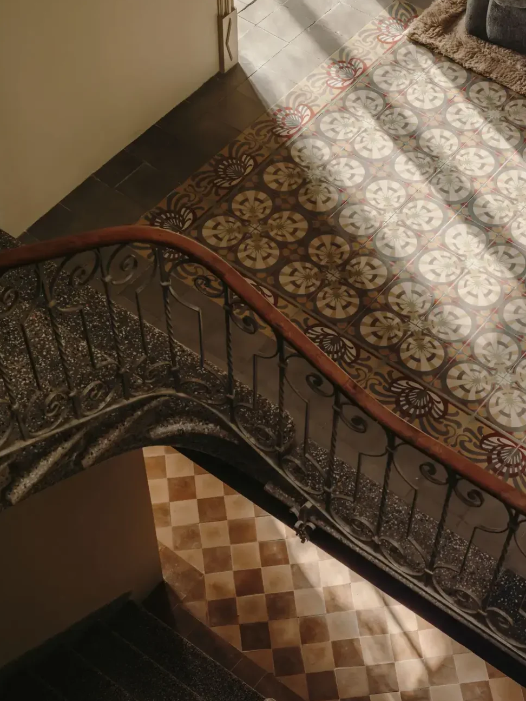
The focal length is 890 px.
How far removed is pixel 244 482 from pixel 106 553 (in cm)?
211

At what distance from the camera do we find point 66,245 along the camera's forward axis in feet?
8.80

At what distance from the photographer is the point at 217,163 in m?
5.32

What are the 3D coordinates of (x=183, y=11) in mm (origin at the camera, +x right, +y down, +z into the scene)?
(-461, -1961, 5213)

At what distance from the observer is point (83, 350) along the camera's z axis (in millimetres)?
3545

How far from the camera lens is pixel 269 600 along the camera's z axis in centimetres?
608

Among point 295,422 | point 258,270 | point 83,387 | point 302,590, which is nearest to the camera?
point 83,387

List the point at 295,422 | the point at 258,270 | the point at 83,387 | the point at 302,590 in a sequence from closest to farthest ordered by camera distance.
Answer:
the point at 83,387, the point at 295,422, the point at 258,270, the point at 302,590

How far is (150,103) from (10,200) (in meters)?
1.12

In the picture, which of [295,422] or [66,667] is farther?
[66,667]

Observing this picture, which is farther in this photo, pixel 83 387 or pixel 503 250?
pixel 503 250

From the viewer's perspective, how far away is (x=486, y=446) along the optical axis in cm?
414

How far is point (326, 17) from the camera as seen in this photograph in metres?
6.11

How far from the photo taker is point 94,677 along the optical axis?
532cm

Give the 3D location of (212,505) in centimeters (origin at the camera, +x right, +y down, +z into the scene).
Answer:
(-36, 110, 634)

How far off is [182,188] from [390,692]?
3.47 meters

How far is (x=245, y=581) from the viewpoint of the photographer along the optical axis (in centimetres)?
614

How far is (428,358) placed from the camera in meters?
4.44

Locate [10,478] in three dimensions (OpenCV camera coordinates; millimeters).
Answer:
(-879, 448, 3119)

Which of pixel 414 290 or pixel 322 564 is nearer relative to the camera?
pixel 414 290

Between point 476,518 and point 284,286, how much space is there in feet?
5.33

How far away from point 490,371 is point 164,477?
2850 mm

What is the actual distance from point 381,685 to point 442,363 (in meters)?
2.54
